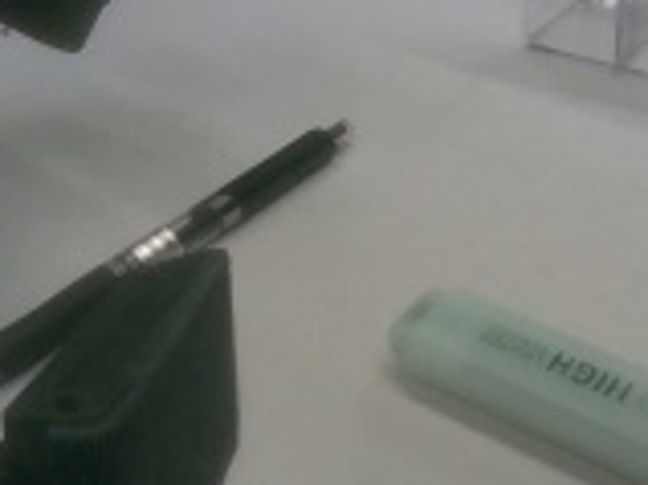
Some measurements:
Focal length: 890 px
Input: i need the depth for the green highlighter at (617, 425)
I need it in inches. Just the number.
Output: 7
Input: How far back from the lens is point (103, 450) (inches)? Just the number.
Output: 3
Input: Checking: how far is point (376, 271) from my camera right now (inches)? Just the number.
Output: 10
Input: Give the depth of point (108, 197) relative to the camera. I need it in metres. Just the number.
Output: 0.30
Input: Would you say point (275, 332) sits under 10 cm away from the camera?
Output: no
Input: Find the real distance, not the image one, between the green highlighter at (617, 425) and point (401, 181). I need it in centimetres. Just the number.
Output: 12
